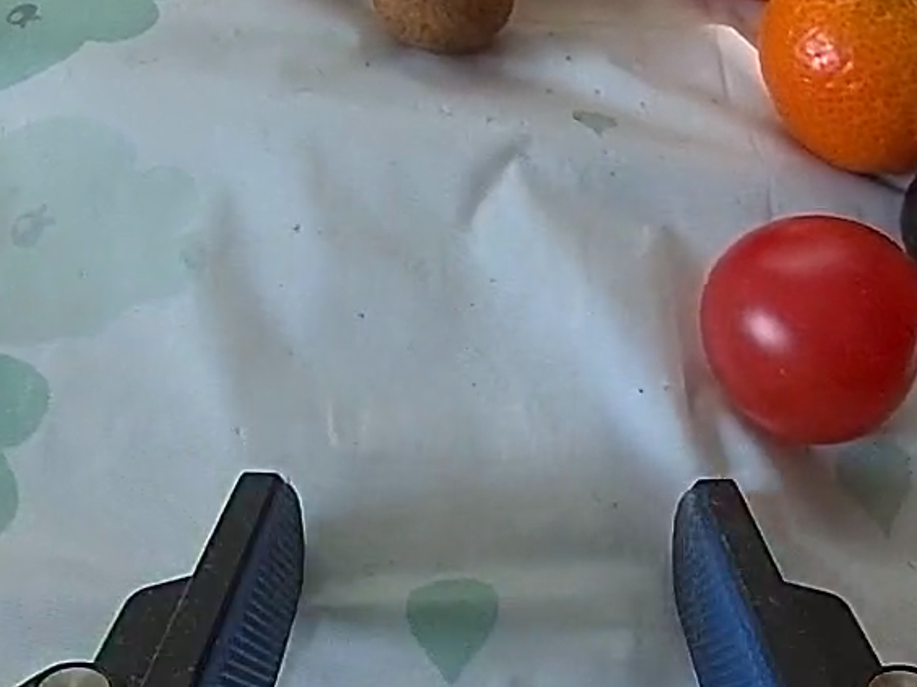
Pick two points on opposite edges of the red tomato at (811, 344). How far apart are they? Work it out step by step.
True size ≈ 3.0 cm
Endpoints: (803, 441), (824, 216)
Apparent size = sqrt((824 - 803)^2 + (441 - 216)^2) = 226 px
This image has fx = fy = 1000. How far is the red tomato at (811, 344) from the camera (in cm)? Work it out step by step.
Depth = focal length * true size / apparent size = 1000 * 3.0 / 226 = 13.3 cm
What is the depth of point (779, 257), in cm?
12.6
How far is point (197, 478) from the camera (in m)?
0.131
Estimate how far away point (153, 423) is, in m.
0.136
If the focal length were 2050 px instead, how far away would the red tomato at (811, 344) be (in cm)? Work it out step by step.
Depth = focal length * true size / apparent size = 2050 * 3.0 / 226 = 27.2 cm
